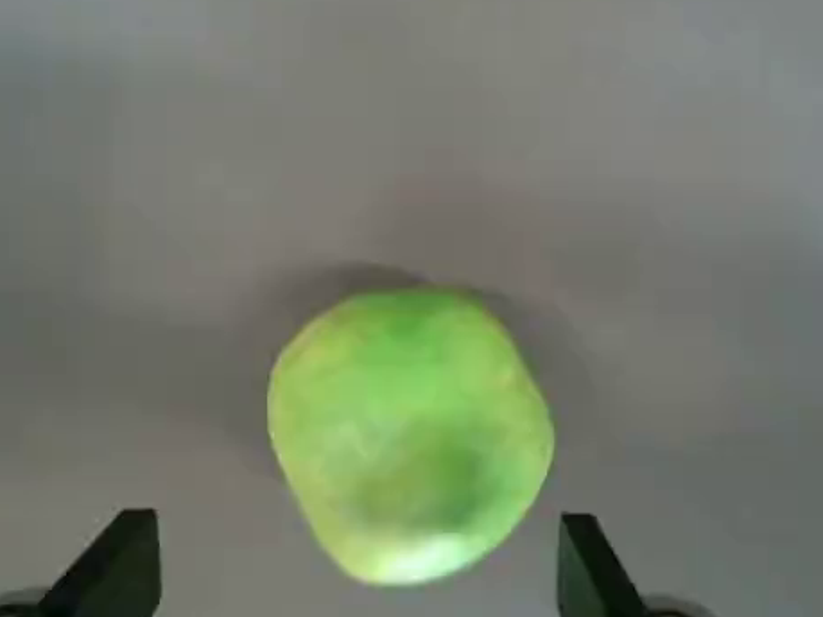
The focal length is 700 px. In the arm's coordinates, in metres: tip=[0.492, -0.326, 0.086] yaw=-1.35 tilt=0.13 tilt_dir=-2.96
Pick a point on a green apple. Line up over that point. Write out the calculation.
Green apple: pixel (409, 424)
Where the gripper would land: (367, 482)
Error right in the picture ≈ 0.010 m
Error up in the picture ≈ 0.014 m
Picture right, in the arm's axes = (cos(yaw), sin(yaw)) = (cos(-1.35), sin(-1.35)) = (0.219, -0.976)
Picture up, in the arm's axes = (-sin(yaw), cos(yaw)) = (0.976, 0.219)
Move = error right * picture right + error up * picture up = 0.010 * (0.219, -0.976) + 0.014 * (0.976, 0.219) = (0.016, -0.007) m
Target = tip + move = (0.492, -0.326) + (0.016, -0.007) = (0.508, -0.333) m
Length of the move = sqrt(0.016^2 + (-0.007)^2) = 0.017 m
Lined up already (within 0.02 m)? 0.017 < 0.02, so yes
